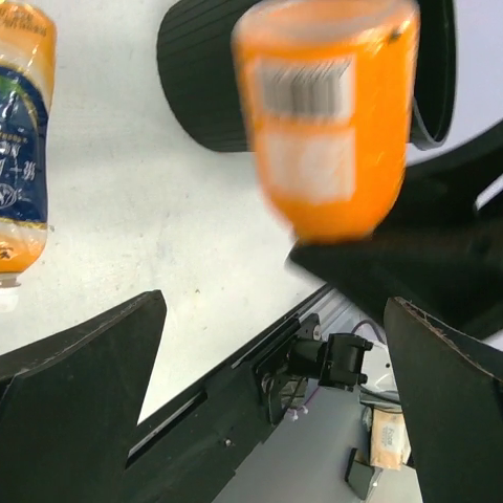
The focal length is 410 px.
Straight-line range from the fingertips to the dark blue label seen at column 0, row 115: 24.7 cm.
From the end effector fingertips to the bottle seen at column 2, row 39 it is 27.1 cm.
